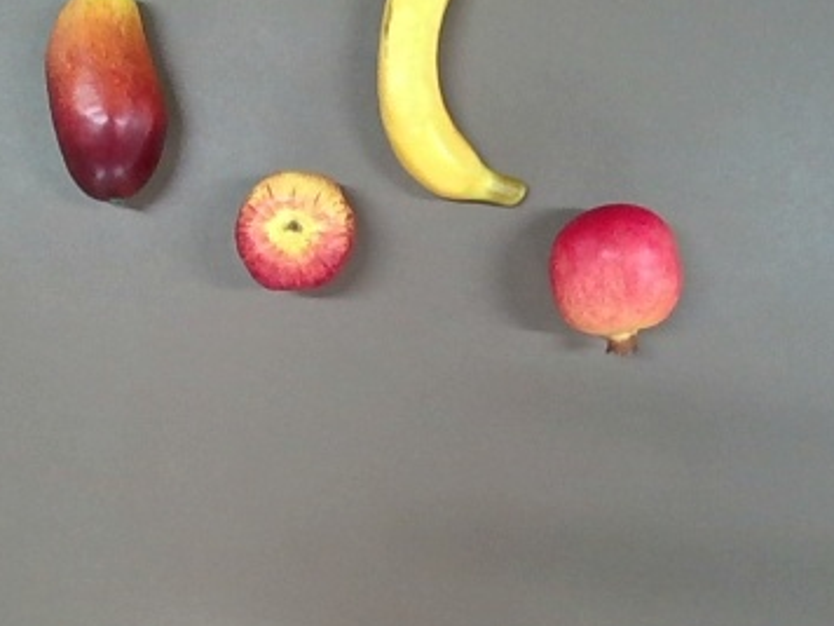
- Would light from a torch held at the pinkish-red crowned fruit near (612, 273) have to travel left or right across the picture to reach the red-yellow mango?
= left
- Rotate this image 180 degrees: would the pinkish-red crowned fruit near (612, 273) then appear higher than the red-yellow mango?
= yes
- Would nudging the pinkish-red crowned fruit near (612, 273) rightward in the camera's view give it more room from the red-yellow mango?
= yes
